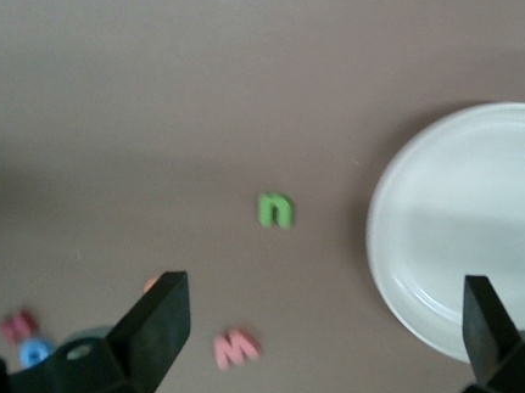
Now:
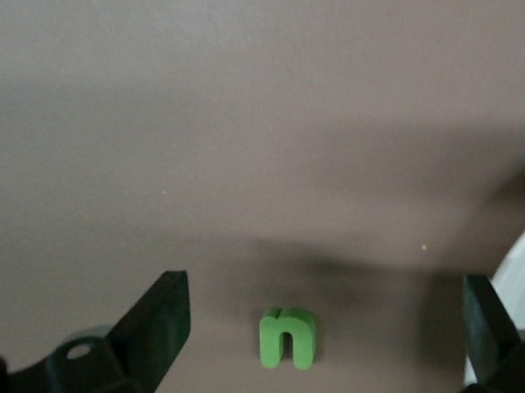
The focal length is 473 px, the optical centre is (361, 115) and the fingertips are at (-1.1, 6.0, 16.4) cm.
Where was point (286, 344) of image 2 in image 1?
[274, 214]
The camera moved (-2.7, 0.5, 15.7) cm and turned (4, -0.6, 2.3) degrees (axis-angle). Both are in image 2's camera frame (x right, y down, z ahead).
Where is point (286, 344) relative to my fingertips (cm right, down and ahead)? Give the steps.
In image 1: (274, 214)
Lens distortion: small
With the camera's turn undone = (274, 214) rotated by (-4, 0.6, -2.3) degrees = (282, 252)
Disparity in y = 252 - 344 = -92 px
Pixels from centre = 252 - 115 = 137 px
Depth = (focal length * move down - pixels from centre * move ahead) / disparity = (473 * 0.5 - 137 * 15.7) / (-92) = (236.5 - 2150.9) / (-92) = -1914.4 / (-92) = 20.8 cm
Right of the camera = (x - centre x) * depth / focal length = (286 - 361) * 20.8 / 473 = -3.3 cm
Down from the camera = (y - centre y) * depth / focal length = (344 - 115) * 20.8 / 473 = 10.1 cm
Offset = (right, down, depth) - fingertips = (-3.3, 10.1, 20.8) - (-1.1, 6.0, 16.4) = (-2.2, 4.1, 4.4) cm
Between the fingers? no
